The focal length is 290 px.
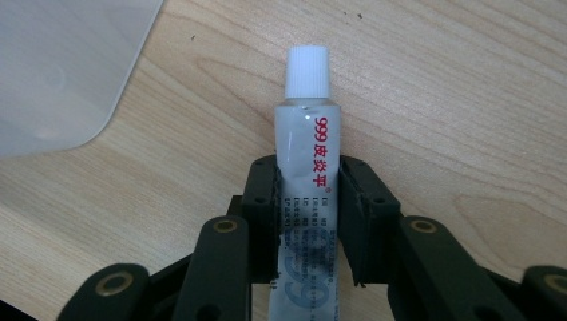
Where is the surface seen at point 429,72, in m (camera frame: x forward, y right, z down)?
(0.103, 0.052, -0.031)

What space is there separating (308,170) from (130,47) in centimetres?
8.5

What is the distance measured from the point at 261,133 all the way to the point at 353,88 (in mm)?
38

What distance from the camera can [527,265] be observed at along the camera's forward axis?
0.11 metres

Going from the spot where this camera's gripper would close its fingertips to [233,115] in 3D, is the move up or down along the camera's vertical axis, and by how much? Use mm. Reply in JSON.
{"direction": "up", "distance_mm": 23}

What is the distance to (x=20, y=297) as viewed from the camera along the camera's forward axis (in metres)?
0.13

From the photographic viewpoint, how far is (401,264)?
6.6cm

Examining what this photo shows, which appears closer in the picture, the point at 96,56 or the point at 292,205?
the point at 292,205

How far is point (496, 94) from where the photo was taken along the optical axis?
10.2 centimetres

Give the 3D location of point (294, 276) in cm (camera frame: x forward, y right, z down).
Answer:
(8.2, 0.3, 3.3)

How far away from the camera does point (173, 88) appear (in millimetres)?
111

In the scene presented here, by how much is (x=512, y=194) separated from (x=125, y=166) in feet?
0.49

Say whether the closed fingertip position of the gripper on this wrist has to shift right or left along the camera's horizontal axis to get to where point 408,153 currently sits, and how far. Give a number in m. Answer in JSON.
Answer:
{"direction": "right", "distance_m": 0.037}

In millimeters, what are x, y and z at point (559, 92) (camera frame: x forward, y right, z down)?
(100, 96, -23)

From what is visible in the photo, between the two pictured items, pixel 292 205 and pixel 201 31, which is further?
pixel 201 31

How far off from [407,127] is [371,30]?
0.04 m

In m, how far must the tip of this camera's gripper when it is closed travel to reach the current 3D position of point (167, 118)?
0.06

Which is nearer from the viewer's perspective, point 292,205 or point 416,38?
point 292,205

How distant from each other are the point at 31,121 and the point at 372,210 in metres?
0.14

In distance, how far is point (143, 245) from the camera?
12.0cm

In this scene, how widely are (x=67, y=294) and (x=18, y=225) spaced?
0.120ft

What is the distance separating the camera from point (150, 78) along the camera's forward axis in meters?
0.11

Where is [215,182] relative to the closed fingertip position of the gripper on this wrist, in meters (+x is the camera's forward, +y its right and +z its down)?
(0.002, -0.035, 0.002)

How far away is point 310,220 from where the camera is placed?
0.08 meters

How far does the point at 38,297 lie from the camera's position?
0.417 ft
